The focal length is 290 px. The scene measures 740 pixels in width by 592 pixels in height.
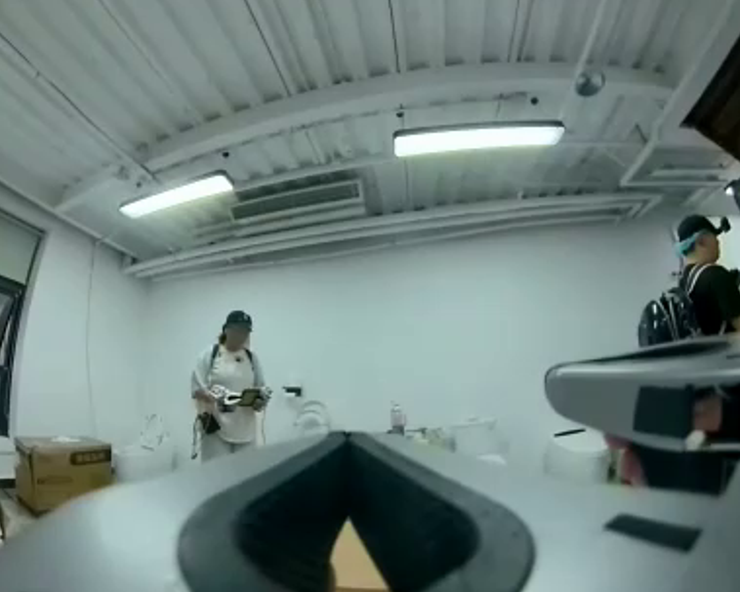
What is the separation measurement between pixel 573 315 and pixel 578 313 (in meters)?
0.072

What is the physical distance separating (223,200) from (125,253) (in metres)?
1.709

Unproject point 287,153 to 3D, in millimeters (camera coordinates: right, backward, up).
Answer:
(-640, -2132, 1131)

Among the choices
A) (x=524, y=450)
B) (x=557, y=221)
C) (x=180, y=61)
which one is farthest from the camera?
(x=557, y=221)

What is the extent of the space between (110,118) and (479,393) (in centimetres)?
365.7

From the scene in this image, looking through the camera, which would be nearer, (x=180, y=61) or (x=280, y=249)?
(x=180, y=61)

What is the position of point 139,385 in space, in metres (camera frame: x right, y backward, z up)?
(-2.770, -2.914, -1.115)

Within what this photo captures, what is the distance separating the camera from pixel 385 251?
2968mm

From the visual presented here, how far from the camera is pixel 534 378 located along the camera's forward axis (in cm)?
246.7

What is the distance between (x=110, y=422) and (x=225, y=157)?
3054mm

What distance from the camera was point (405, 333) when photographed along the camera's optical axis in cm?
273.0

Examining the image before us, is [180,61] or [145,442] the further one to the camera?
[145,442]

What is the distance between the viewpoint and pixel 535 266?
2.727 meters

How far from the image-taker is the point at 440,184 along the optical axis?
2.658 m

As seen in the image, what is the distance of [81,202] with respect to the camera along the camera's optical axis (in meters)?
2.039

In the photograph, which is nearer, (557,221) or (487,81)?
(487,81)

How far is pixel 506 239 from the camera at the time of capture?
2.832m

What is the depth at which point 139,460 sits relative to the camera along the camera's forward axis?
212.0cm

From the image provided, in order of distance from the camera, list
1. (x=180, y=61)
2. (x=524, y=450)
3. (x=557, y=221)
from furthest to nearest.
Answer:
(x=557, y=221) > (x=524, y=450) > (x=180, y=61)

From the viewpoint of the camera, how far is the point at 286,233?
2.669 m

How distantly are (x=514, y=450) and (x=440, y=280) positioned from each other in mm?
1695

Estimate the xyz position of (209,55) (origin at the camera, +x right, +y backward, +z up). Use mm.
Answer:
(-901, -1258, 1383)

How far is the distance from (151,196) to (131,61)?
1.034 m
